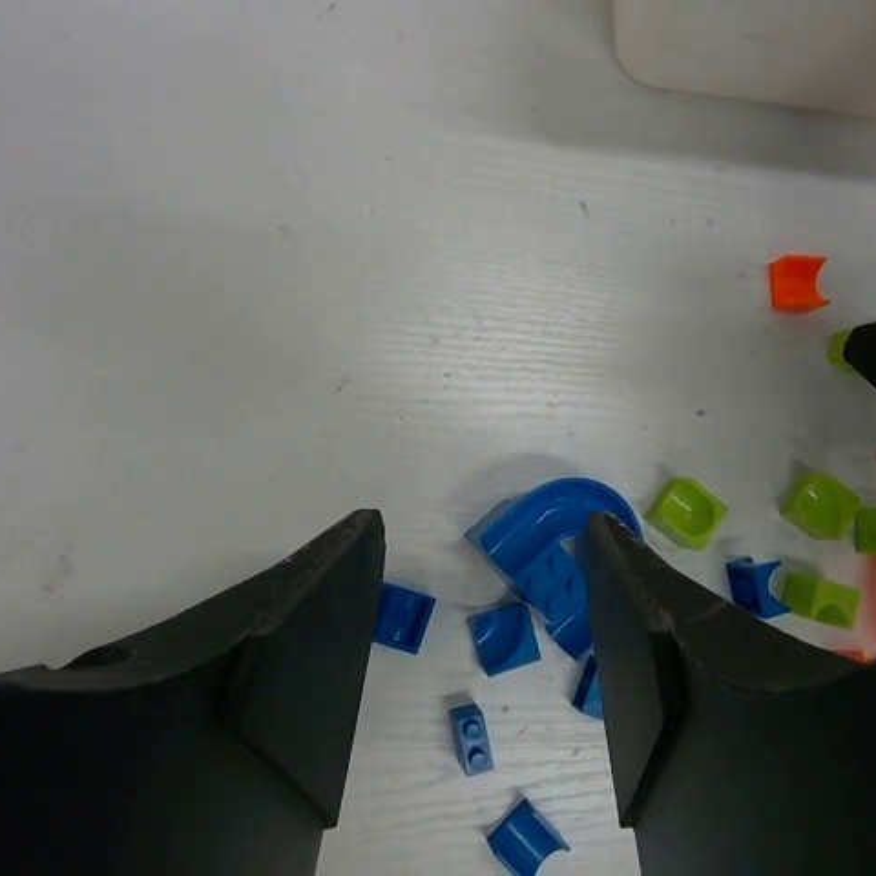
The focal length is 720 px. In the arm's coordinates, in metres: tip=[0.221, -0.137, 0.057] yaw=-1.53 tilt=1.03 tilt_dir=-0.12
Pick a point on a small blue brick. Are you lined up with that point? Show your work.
Small blue brick: at (473, 749)
Where the gripper would land if lowered straight down: (449, 528)
Offset right in the picture ~ 0.006 m
Offset up in the picture ~ -0.059 m
Picture right, in the arm's axes = (cos(yaw), sin(yaw)) = (cos(-1.53), sin(-1.53)) = (0.041, -0.999)
Picture up, in the arm's axes = (-sin(yaw), cos(yaw)) = (0.999, 0.041)
Move = offset right * picture right + offset up * picture up = 0.006 * (0.041, -0.999) + (-0.059) * (0.999, 0.041) = (-0.059, -0.008) m
Target = tip + move = (0.221, -0.137) + (-0.059, -0.008) = (0.162, -0.145) m
Length of the move = sqrt((-0.059)**2 + (-0.008)**2) = 0.060 m
Lined up (within 0.02 m)? 0.060 >= 0.02, so no
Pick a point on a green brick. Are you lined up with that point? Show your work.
Green brick: at (814, 597)
Where the gripper would land if lowered straight down: (449, 528)
Offset right in the picture ~ 0.109 m
Offset up in the picture ~ -0.021 m
Picture right, in the arm's axes = (cos(yaw), sin(yaw)) = (cos(-1.53), sin(-1.53)) = (0.041, -0.999)
Picture up, in the arm's axes = (-sin(yaw), cos(yaw)) = (0.999, 0.041)
Move = offset right * picture right + offset up * picture up = 0.109 * (0.041, -0.999) + (-0.021) * (0.999, 0.041) = (-0.017, -0.110) m
Target = tip + move = (0.221, -0.137) + (-0.017, -0.110) = (0.204, -0.247) m
Length of the move = sqrt((-0.017)**2 + (-0.110)**2) = 0.111 m
Lined up (within 0.02 m)? 0.111 >= 0.02, so no
